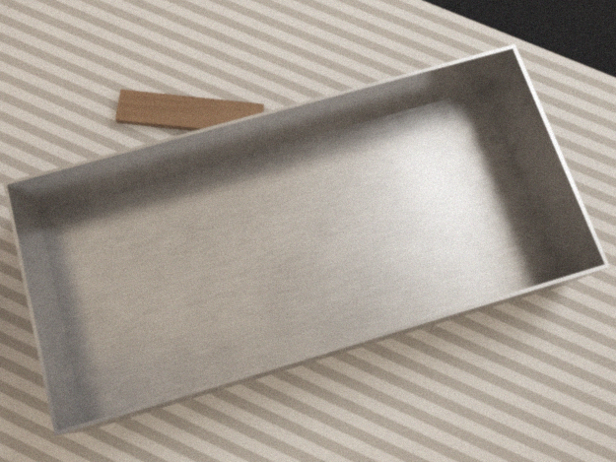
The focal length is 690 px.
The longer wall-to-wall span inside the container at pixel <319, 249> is 33.5 cm.
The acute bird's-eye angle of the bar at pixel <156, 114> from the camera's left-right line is 6 degrees.
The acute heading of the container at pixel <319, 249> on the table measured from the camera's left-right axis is 17 degrees.
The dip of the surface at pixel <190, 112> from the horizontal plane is 0 degrees.
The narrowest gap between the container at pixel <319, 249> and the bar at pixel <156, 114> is 0.8 cm.
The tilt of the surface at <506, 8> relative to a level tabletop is 90 degrees.
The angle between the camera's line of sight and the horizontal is 76 degrees.
